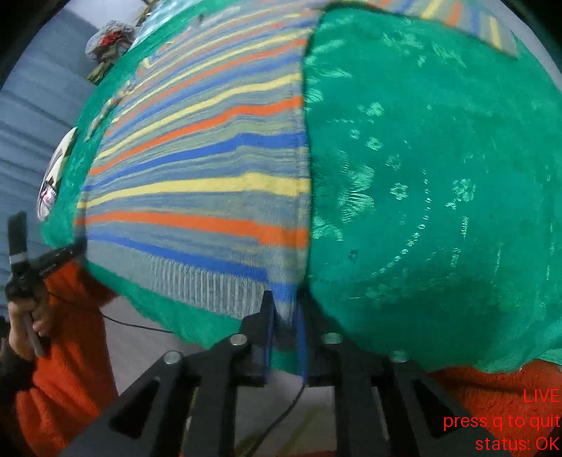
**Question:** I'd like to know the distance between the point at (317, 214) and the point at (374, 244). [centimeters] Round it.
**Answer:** 3

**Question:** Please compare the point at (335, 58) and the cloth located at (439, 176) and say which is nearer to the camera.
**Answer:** cloth located at (439, 176)

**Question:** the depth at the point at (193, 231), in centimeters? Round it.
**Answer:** 12

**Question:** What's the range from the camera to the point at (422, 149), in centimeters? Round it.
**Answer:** 9

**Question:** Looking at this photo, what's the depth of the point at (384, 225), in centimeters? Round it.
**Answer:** 9

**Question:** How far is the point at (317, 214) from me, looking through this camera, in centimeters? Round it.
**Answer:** 10

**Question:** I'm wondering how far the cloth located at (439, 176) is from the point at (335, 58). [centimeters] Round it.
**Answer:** 11

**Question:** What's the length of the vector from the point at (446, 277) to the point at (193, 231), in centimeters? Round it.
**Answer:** 14

